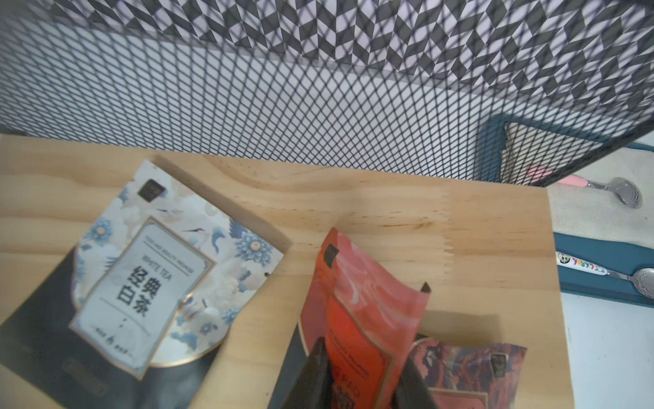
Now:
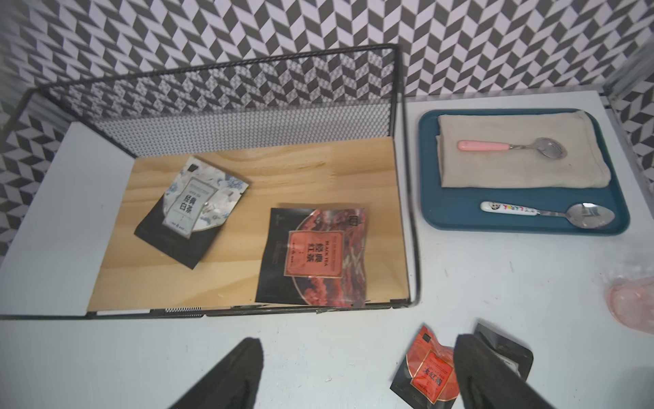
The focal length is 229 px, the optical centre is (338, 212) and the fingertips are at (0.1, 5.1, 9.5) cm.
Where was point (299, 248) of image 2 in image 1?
out of view
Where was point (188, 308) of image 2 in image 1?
out of view
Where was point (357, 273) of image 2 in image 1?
out of view
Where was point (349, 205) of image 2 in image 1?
[484, 321]
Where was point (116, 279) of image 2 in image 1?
out of view
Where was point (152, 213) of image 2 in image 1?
[44, 295]
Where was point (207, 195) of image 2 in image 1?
[190, 276]
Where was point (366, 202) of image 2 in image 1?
[512, 317]
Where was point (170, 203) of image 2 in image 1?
[91, 278]
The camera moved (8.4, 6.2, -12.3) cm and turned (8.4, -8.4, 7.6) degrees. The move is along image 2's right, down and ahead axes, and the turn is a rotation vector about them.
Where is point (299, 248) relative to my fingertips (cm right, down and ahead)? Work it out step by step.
In image 1: out of view, so can't triangulate
Depth by eye ≈ 20.0 cm
Right of the camera ≈ -3.4 cm
Down from the camera ≈ 2.9 cm
From the fingertips = (right, down, depth) − fingertips = (-3.4, 2.9, 20.0) − (0.1, 5.1, 9.5) = (-3.5, -2.2, 10.5) cm
Would closing now pinch that exact spot? no
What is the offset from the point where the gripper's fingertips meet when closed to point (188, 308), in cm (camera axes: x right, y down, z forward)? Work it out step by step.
In image 1: out of view, so can't triangulate
Depth by eye ≈ 20.0 cm
Right of the camera ≈ -13.3 cm
Down from the camera ≈ 7.9 cm
From the fingertips = (right, down, depth) − fingertips = (-13.3, 7.9, 20.0) − (0.1, 5.1, 9.5) = (-13.4, 2.8, 10.5) cm
Would closing now pinch that exact spot? no
